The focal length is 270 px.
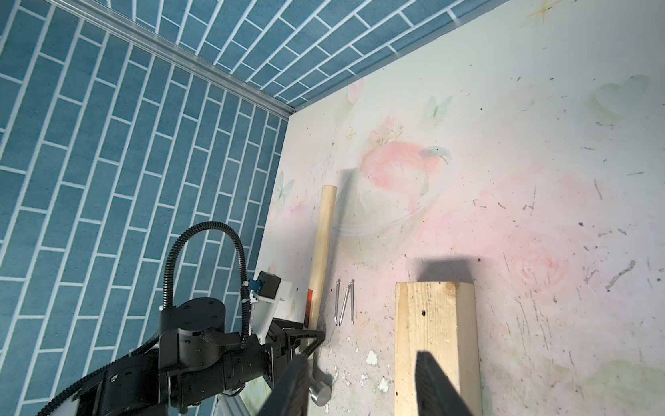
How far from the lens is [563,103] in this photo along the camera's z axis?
253 millimetres

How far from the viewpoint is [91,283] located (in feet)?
2.09

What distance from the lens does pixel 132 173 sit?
2.220ft

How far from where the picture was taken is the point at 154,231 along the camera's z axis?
0.70 m

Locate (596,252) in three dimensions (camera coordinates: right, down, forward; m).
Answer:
(0.225, 0.035, 0.210)

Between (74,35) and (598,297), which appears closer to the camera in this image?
(598,297)

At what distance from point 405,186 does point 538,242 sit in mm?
187

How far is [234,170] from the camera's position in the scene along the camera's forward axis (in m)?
0.81

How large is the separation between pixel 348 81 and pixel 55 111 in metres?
0.61

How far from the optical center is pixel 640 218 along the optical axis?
0.19 m

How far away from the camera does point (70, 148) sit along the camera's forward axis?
61.9 cm

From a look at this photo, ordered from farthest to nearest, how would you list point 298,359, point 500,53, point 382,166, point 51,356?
point 51,356 > point 382,166 > point 500,53 > point 298,359

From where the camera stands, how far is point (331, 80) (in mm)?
665

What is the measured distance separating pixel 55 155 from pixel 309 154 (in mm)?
519

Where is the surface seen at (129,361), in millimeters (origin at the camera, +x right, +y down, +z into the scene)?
(-223, 158, 317)

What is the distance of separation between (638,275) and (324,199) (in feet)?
1.32

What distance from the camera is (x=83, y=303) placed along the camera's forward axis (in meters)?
0.63

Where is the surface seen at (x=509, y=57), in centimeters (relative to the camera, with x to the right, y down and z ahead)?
(21.5, -17.0, 31.0)

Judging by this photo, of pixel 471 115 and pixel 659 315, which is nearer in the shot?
pixel 659 315

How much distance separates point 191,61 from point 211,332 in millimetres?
656

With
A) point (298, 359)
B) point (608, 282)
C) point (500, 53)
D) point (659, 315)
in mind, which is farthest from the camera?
point (500, 53)

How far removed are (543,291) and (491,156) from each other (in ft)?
0.48

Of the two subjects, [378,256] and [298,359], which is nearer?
[298,359]
